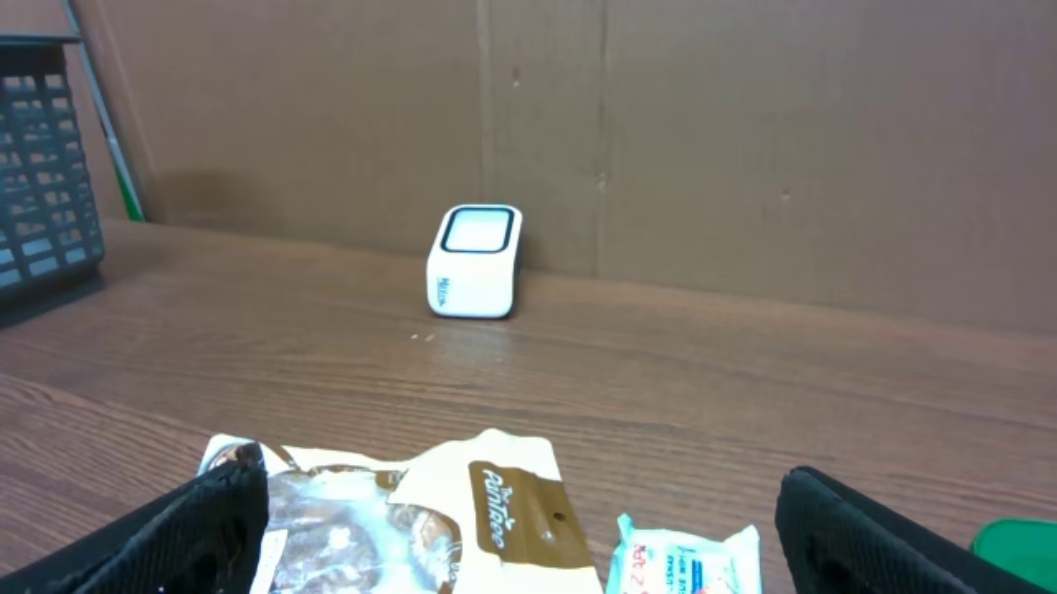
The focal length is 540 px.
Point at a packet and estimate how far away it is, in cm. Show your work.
Pixel: (669, 561)
Edge pixels: (615, 553), (757, 553)
Span in pixels = 757 - 615 = 142 px
Physical span ~ 7.2 cm
Depth = focal length * physical span / span in pixels = 540 * 7.2 / 142 = 27.4 cm
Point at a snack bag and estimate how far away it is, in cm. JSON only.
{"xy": [450, 522], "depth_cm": 28.4}
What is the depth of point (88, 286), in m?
0.65
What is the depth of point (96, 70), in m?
0.84
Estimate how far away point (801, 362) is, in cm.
46.7
